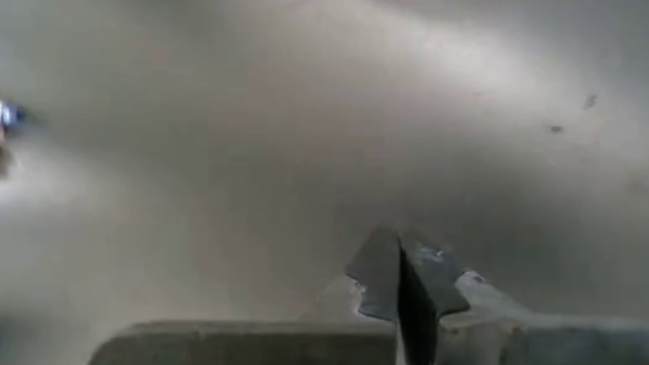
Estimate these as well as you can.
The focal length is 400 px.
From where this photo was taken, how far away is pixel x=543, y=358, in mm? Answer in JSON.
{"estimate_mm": 35}

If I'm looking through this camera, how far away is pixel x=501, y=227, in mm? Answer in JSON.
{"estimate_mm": 161}

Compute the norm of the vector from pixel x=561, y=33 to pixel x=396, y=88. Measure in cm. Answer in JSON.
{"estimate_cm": 7.0}

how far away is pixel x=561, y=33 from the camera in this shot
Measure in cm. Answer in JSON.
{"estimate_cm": 15.2}

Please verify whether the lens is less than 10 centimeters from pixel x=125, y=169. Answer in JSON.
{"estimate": false}

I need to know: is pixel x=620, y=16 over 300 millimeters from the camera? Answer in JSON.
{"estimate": false}

